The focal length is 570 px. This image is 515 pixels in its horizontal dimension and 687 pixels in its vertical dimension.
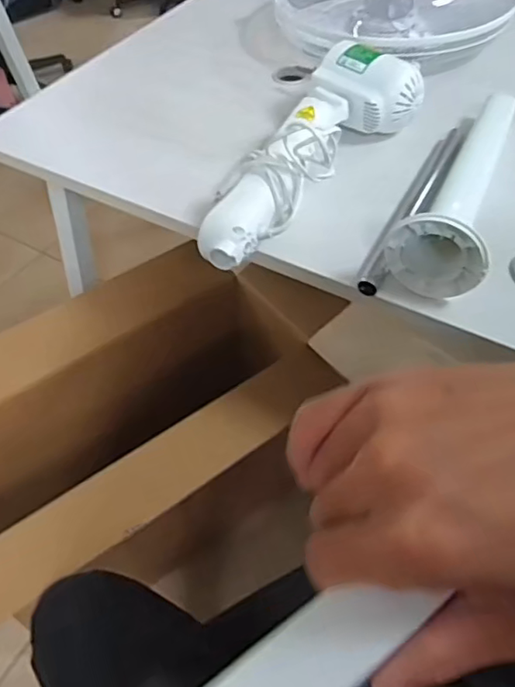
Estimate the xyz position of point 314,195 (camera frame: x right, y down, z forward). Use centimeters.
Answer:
(8.5, -22.9, 86.1)

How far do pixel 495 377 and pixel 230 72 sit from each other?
104.6cm

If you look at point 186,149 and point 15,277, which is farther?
point 15,277

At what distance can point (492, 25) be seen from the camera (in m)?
1.045

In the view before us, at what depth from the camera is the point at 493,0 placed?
1.129m

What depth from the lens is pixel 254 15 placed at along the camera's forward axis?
1189 mm

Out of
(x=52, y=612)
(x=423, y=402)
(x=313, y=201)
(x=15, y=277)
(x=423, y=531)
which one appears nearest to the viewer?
(x=423, y=531)

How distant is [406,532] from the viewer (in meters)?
0.170

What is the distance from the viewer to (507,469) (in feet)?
0.587

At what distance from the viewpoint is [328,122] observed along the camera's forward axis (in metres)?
0.846

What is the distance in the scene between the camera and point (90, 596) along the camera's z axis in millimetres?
696

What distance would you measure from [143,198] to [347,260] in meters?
0.518

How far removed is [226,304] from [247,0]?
72.5 cm

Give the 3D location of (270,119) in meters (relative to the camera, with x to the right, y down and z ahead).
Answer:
(0.021, -0.408, 0.994)

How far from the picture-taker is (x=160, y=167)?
1108 mm

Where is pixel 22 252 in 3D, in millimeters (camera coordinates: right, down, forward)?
(-840, -331, 1955)

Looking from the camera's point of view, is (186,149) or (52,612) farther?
(186,149)

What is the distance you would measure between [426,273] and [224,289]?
1.831 ft

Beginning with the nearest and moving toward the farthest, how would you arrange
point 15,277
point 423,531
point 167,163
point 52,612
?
1. point 423,531
2. point 52,612
3. point 167,163
4. point 15,277

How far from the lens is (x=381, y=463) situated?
0.178 m

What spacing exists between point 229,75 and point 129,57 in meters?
0.297

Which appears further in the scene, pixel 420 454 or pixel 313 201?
pixel 313 201

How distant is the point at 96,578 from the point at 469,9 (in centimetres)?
130.5
